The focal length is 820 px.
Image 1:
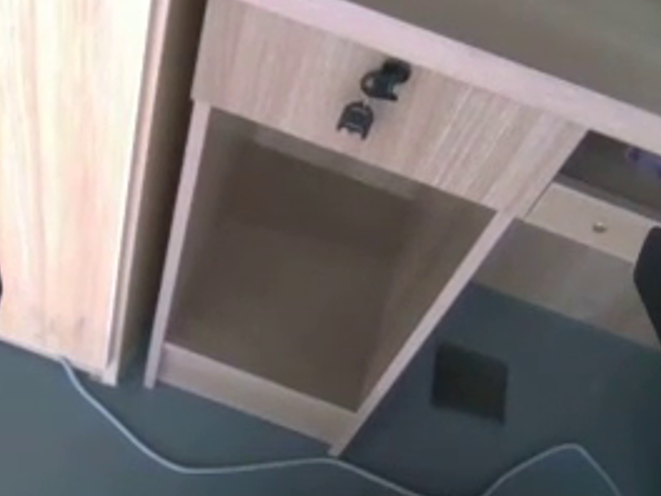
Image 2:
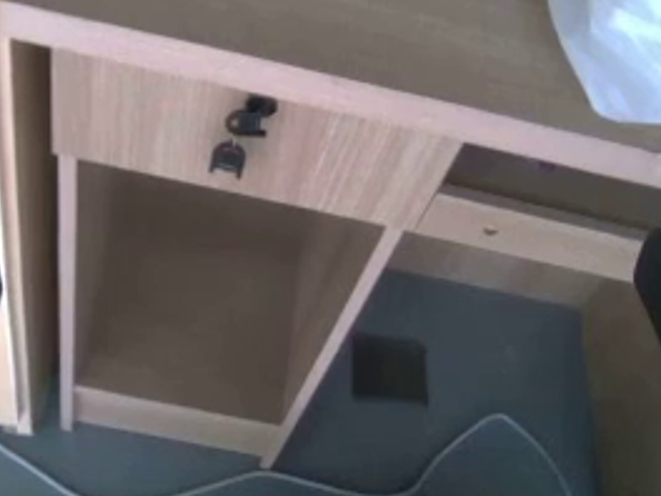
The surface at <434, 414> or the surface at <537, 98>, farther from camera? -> Depth comparison of the surface at <434, 414> and the surface at <537, 98>: the farther is the surface at <434, 414>.
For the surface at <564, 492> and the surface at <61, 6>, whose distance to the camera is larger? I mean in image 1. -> Depth comparison of the surface at <564, 492> and the surface at <61, 6>: the farther is the surface at <564, 492>.
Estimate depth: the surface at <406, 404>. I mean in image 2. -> The camera's distance to the surface at <406, 404> comes out to 114.6cm.
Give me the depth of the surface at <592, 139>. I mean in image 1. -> The camera sees the surface at <592, 139> at a depth of 68.4cm.
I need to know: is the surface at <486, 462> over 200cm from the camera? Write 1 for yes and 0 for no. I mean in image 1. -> 0
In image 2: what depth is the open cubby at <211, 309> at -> The camera's distance to the open cubby at <211, 309> comes out to 103.3cm.
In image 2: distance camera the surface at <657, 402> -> Relative to the camera, the surface at <657, 402> sits at a depth of 107.7cm.
